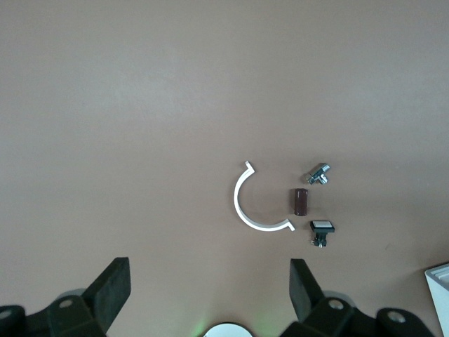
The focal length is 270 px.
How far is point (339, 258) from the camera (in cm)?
68.3
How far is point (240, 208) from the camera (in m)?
0.670
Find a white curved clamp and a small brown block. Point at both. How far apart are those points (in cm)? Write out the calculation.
White curved clamp: at (284, 224), depth: about 65.3 cm
Small brown block: at (302, 193), depth: about 63.2 cm
Difference in the image plane: about 8.4 cm
Depth difference = 65.3 - 63.2 = 2.1 cm
Distance = sqrt(difference in the image plane^2 + depth difference^2) = sqrt(8.4^2 + 2.1^2) = 8.7 cm
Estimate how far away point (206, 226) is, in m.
0.683
